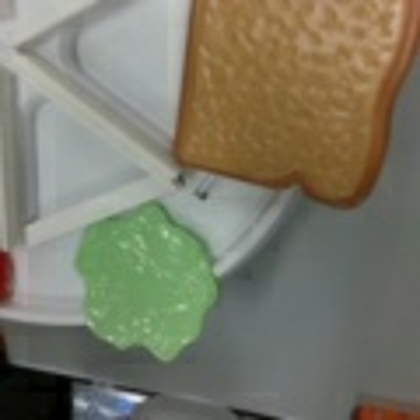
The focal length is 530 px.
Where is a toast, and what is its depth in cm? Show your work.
Pixel: (292, 89)
Opposite edges: (183, 78), (391, 105)
Apparent size = √((391 − 183)² + (105 − 78)²) = 210 px
True size ≈ 7.9 cm
Distance = focal length × true size ÷ apparent size = 530 × 7.9 ÷ 210 = 19.9 cm
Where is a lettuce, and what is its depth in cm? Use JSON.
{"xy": [148, 281], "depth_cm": 24.9}
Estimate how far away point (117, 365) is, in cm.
38.8
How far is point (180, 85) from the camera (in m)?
0.216
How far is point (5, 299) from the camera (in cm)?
27.4
